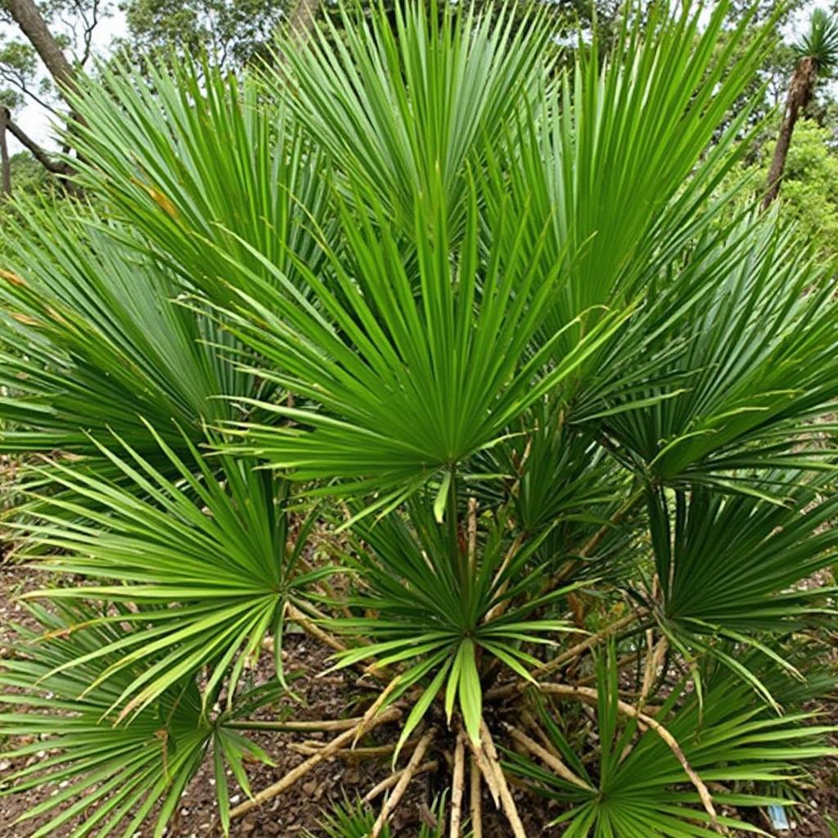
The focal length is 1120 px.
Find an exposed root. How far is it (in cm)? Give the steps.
Position in the image: (310, 764)
Endpoints: (230, 816), (397, 707)
Span in pixels = sqrt((397 - 230)^2 + (816 - 707)^2) = 199 px
True span ≈ 37.0 cm
Distance = focal length * true span / span in pixels = 1120 * 37.0 / 199 = 208.2 cm
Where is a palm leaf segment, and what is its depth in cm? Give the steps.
Position in the image: (175, 565)
Endpoints: (39, 497), (281, 620)
Span in pixels = sqrt((281 - 39)^2 + (620 - 497)^2) = 271 px
True span ≈ 43.8 cm
Distance = focal length * true span / span in pixels = 1120 * 43.8 / 271 = 181.0 cm
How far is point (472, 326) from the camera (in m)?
1.60
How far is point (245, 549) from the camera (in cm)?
184.0
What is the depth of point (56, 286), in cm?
202.1
